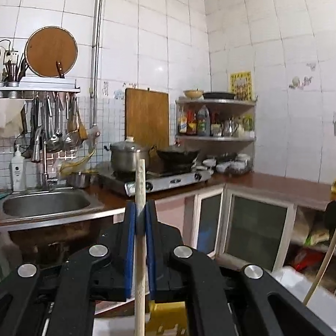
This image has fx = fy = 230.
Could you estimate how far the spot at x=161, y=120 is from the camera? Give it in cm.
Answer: 188.7
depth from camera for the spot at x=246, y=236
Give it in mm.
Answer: 1567
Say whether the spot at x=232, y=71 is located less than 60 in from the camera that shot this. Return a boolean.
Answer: false
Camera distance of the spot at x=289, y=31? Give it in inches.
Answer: 61.4
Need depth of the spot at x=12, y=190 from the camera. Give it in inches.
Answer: 44.7
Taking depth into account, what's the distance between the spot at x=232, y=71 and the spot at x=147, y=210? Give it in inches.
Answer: 91.1
